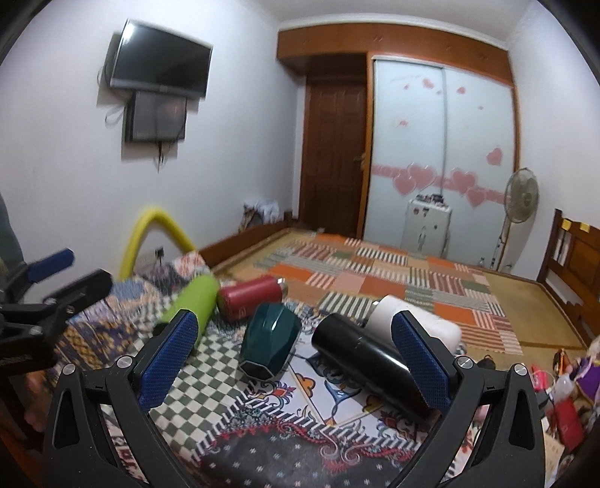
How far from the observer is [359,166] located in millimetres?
2559

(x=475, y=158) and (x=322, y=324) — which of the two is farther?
(x=475, y=158)

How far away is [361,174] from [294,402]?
2.701m

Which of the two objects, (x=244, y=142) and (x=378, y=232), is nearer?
(x=244, y=142)

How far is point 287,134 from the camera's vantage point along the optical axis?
2578 millimetres

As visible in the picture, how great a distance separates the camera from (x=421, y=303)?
766 mm

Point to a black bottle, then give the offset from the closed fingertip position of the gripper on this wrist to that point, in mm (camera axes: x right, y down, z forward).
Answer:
[369, 366], offset (86, 96, 100)

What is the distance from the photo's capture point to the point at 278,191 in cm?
265.4

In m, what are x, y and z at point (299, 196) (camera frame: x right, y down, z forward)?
(0.077, -0.702, 3.029)

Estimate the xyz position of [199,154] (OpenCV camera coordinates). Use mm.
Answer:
(-664, -672, 1459)

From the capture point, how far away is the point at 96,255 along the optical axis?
0.893 m

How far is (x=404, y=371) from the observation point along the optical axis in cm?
20.5

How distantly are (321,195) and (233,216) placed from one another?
52.12 inches

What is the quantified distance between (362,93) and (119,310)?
2.980m

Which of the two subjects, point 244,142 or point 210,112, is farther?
point 244,142

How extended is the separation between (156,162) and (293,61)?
196.0 centimetres

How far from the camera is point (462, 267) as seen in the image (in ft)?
3.615

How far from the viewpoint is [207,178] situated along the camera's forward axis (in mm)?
1589
